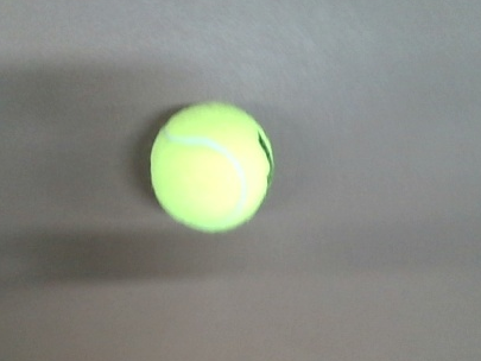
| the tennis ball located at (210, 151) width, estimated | 6 centimeters |
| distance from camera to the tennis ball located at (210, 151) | 22 centimeters |
